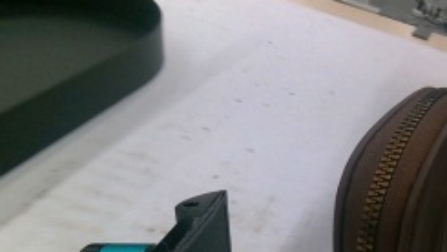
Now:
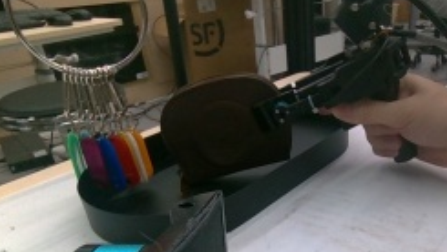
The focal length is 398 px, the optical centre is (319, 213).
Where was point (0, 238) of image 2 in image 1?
out of view
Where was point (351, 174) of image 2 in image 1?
[162, 118]
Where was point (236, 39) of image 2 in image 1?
out of view
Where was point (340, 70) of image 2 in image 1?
out of view
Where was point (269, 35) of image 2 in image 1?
out of view
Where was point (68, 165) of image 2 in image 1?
out of view
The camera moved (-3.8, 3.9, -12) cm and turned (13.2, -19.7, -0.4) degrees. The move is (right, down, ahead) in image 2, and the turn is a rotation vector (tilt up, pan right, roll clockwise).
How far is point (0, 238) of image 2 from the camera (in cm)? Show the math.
Match in image 1: out of view, so can't triangulate
Estimated depth ~ 30.9 cm
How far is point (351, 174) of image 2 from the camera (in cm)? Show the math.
Match in image 1: (162, 118)
Lens distortion: small
Without the rotation = (162, 118) rotated by (-13.2, 19.7, 0.4) degrees = (309, 215)
Shift in x = 309 - 351 = -42 px
Pixels from centre = 309 - 319 = -10 px
Depth = (focal length * move right - pixels from centre * move ahead) / shift = (398 * (-3.8) - (-10) * (-12)) / (-42) = (-1512.4 - 120) / (-42) = -1632.4 / (-42) = 38.9 cm
